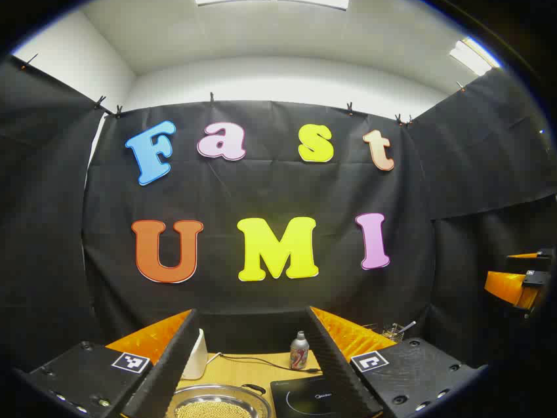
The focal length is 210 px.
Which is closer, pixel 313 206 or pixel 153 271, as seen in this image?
pixel 153 271

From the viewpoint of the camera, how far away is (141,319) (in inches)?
25.05

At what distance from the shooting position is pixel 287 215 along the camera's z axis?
3.158ft

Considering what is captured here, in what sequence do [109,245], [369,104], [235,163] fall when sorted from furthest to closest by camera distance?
[369,104] → [235,163] → [109,245]

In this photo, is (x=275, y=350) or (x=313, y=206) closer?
(x=275, y=350)

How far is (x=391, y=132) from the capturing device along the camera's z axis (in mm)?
1266

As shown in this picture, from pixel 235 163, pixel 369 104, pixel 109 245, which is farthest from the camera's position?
pixel 369 104

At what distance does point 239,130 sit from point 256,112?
0.19 m

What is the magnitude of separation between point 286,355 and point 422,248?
0.97 meters

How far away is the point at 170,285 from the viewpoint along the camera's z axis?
28.83 inches

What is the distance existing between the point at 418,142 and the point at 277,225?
1.30 meters

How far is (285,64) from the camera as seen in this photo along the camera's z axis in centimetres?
189.2

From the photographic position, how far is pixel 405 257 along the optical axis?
95.0 centimetres

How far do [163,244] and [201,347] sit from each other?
50.6 cm

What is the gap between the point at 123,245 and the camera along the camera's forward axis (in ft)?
2.37

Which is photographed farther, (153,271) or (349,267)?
(349,267)

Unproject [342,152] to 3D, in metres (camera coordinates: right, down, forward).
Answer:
(0.366, -0.364, 1.121)

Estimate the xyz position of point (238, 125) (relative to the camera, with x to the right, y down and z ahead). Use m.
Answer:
(-0.205, -0.522, 1.046)

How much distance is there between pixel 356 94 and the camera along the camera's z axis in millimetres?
1759

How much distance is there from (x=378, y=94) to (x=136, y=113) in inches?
87.98

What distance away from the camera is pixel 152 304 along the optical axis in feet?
2.23

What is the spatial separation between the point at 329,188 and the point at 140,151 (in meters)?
1.00

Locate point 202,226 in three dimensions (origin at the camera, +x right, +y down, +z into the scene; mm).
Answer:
(-326, 82, 856)
